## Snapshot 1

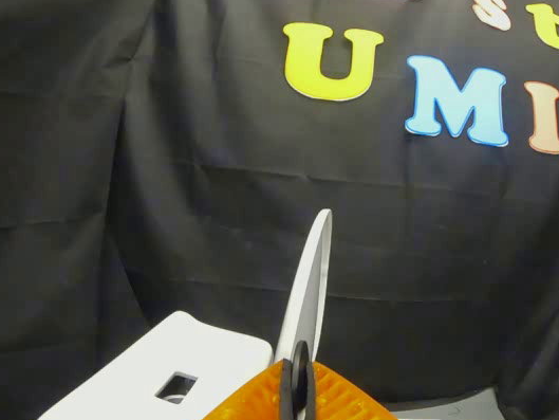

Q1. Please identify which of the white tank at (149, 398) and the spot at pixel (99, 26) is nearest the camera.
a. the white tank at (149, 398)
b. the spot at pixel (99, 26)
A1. a.

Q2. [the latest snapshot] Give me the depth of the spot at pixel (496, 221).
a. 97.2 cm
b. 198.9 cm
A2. a.

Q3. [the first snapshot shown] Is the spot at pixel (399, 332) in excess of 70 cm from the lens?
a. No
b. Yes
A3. b.

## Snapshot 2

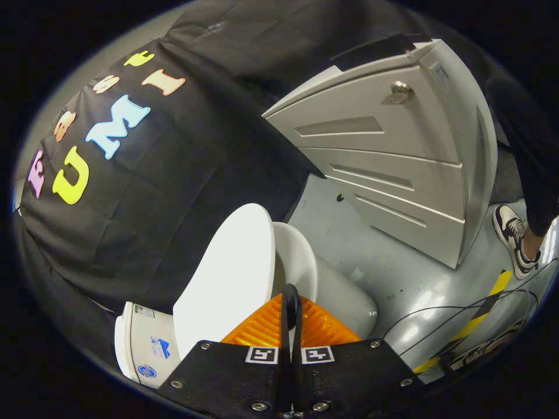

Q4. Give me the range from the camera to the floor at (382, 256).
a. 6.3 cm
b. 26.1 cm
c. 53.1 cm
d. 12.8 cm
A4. c.

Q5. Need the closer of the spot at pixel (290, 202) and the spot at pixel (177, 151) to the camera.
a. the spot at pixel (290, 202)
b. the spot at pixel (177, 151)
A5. b.

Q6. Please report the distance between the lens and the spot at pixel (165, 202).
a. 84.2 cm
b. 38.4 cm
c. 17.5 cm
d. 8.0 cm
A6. a.

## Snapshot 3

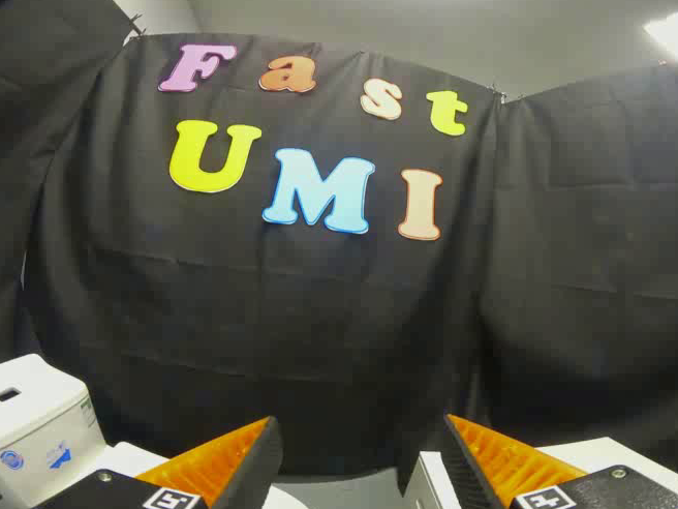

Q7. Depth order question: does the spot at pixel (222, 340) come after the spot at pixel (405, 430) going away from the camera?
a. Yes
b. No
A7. b.

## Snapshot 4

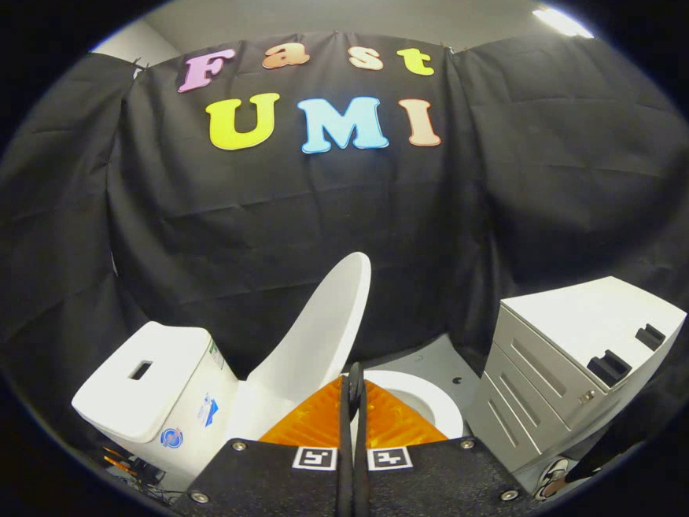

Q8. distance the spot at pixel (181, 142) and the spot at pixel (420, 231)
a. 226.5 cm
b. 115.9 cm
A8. b.

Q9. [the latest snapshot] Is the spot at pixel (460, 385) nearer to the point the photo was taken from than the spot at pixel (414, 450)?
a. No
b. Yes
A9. a.

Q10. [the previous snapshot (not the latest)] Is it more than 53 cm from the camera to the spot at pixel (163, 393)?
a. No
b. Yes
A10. b.

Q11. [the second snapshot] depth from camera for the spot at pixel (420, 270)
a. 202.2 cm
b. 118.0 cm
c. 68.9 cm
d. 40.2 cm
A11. d.

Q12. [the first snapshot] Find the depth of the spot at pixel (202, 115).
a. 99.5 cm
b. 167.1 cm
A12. a.

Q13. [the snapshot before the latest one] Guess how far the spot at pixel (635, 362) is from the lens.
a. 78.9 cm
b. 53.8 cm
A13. b.

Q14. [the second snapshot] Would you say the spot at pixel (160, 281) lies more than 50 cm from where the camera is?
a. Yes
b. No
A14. a.

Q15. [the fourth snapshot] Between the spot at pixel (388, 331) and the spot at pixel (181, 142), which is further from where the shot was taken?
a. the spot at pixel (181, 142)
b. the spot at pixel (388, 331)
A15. b.

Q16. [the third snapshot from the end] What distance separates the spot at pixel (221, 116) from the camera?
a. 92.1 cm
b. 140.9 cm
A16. a.

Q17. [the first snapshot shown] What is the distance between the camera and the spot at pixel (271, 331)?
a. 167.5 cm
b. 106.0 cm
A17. b.

